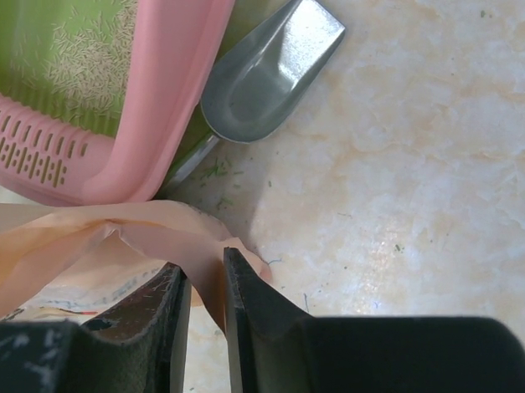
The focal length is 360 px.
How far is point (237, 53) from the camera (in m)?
0.33
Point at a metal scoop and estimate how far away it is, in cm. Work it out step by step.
Pixel: (261, 77)
Opposite edges: (239, 41), (300, 99)
Span in pixels = √((300 − 239)² + (99 − 41)²) = 84 px
True span ≈ 7.7 cm
Depth = focal length × true span ÷ span in pixels = 360 × 7.7 ÷ 84 = 33.0 cm
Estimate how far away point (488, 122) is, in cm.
30.8
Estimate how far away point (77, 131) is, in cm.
31.8
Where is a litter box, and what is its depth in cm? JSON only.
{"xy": [19, 43], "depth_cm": 40.4}
